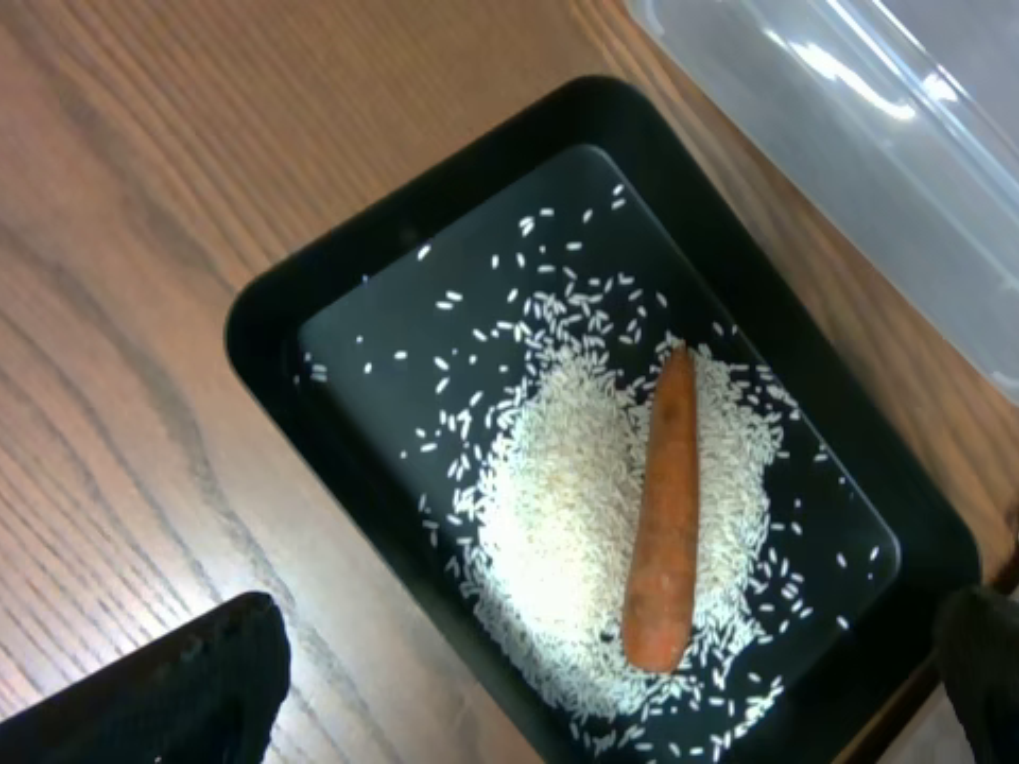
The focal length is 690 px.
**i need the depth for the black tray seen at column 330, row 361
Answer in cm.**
The depth is 27.2 centimetres.

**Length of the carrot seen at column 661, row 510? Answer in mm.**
It's about 132 millimetres long.

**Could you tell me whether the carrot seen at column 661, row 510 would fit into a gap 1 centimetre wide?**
No

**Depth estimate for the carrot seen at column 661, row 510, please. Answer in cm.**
Estimated at 27.3 centimetres.

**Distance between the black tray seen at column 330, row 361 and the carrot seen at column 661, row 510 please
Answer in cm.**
Just about 14.4 centimetres.

